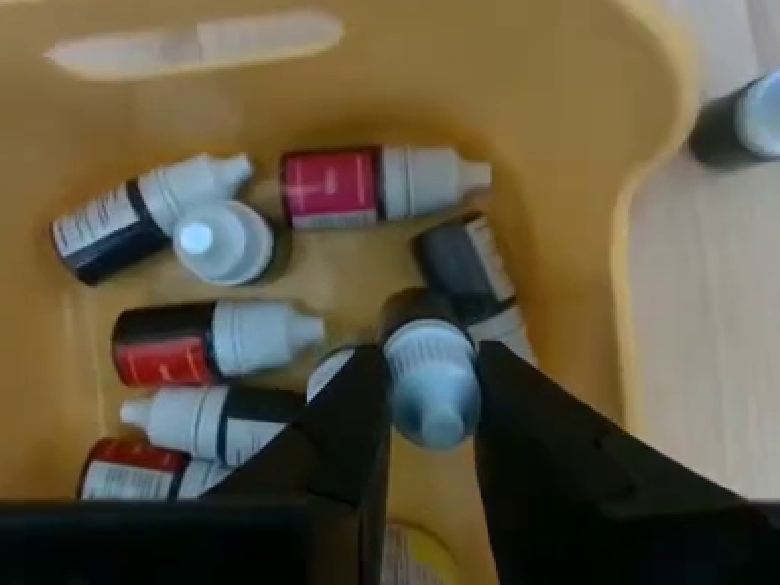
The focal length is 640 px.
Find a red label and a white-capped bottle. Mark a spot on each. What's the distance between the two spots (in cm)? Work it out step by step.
Red label: pixel (154, 363), depth ≈ 14.6 cm
White-capped bottle: pixel (119, 227), depth ≈ 14.7 cm
Difference in the image plane ≈ 3.2 cm
Depth difference = 14.7 - 14.6 = 0.1 cm
Straight-line distance = sqrt(difference in the image plane^2 + depth difference^2) = sqrt(3.2^2 + 0.1^2) = 3.2 cm
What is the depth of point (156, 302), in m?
0.16
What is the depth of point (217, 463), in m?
0.15
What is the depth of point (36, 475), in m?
0.15
